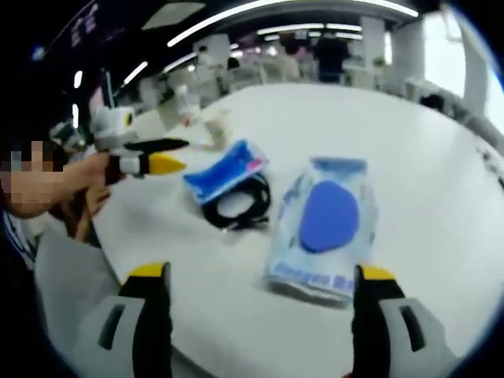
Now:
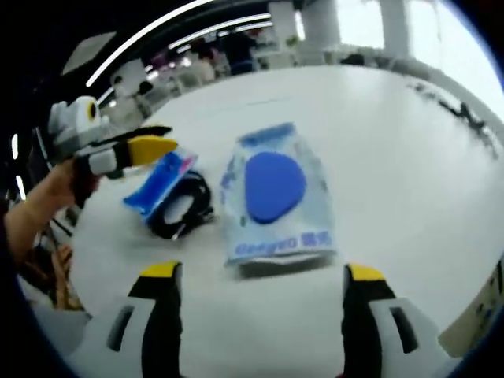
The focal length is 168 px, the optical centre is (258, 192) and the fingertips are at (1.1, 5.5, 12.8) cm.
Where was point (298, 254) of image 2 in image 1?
[325, 292]
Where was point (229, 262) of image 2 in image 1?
[266, 276]
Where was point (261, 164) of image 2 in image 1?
[326, 194]
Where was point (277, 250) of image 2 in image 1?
[311, 281]
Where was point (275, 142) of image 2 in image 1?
[344, 173]
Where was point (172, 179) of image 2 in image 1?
[238, 175]
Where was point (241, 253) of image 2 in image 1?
[279, 272]
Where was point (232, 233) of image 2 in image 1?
[278, 249]
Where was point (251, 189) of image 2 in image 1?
[309, 214]
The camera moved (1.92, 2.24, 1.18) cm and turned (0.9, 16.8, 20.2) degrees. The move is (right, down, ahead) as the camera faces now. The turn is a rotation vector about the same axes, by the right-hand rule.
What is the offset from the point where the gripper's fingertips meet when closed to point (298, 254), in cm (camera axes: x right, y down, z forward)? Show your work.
In image 1: (325, 292)
Lens distortion: too large to triangulate
Depth by eye ≈ 13.6 cm
Right of the camera ≈ 3.4 cm
Down from the camera ≈ 5.5 cm
Offset = (right, down, depth) - fingertips = (3.4, 5.5, 13.6) - (1.1, 5.5, 12.8) = (2.3, 0.0, 0.8) cm
If I closed now, would that point be between the fingertips? maybe
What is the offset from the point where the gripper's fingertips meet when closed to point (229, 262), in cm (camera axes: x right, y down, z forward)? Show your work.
In image 1: (266, 276)
Lens distortion: too large to triangulate
Depth by eye ≈ 14.1 cm
Right of the camera ≈ -2.6 cm
Down from the camera ≈ 6.4 cm
Offset = (right, down, depth) - fingertips = (-2.6, 6.4, 14.1) - (1.1, 5.5, 12.8) = (-3.7, 0.9, 1.3) cm
If I closed now, would that point be between the fingertips? maybe
